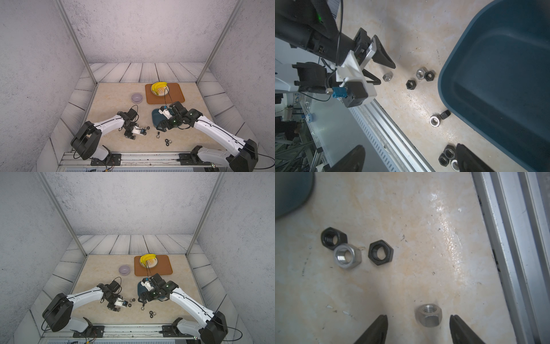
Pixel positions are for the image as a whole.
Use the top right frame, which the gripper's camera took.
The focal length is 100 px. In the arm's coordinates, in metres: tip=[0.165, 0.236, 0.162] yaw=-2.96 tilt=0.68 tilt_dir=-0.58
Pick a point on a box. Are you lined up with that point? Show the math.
Box: at (498, 74)
Spot straight below the gripper: (443, 115)
Gap right in the picture ≈ 0.095 m
Gap up in the picture ≈ 0.080 m
Picture right, in the arm's axes = (cos(yaw), sin(yaw)) = (cos(-2.96), sin(-2.96)) = (-0.984, -0.181)
Picture up, in the arm's axes = (-sin(yaw), cos(yaw)) = (0.181, -0.984)
Move = gap right × picture right + gap up × picture up = 0.095 × (-0.984, -0.181) + 0.080 × (0.181, -0.984) = (-0.079, -0.096) m
Target = tip + move = (0.165, 0.236) + (-0.079, -0.096) = (0.086, 0.140) m
Distance to move = √((-0.079)² + (-0.096)²) = 0.124 m
Lined up (within 0.02 m)? 0.124 ≥ 0.02, so no
